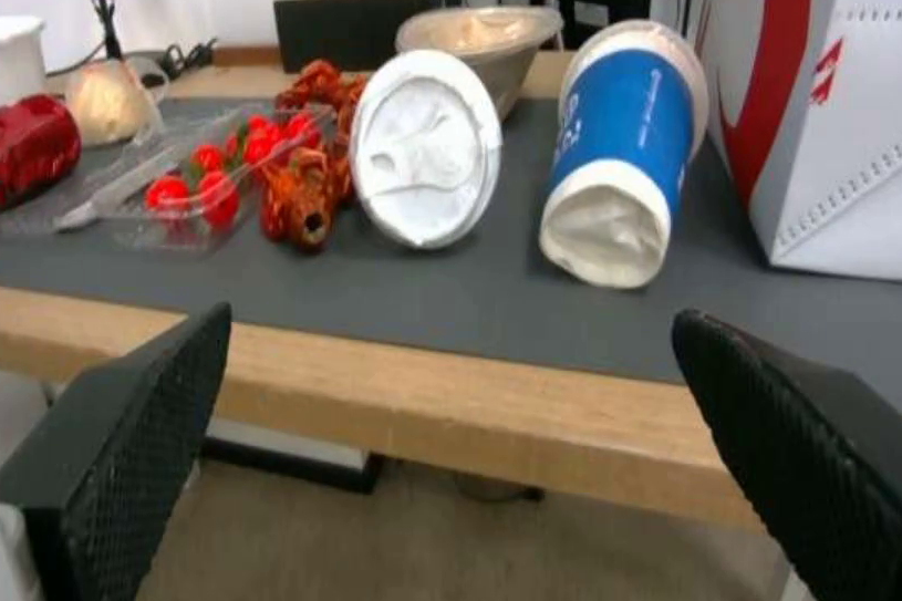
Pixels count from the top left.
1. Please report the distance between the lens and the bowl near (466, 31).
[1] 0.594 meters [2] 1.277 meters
1
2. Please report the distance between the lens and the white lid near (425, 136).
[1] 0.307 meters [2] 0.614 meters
1
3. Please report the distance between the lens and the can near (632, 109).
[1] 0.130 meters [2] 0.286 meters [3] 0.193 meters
2
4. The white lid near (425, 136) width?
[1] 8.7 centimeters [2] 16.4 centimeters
1
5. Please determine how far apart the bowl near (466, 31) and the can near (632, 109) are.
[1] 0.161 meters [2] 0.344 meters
2
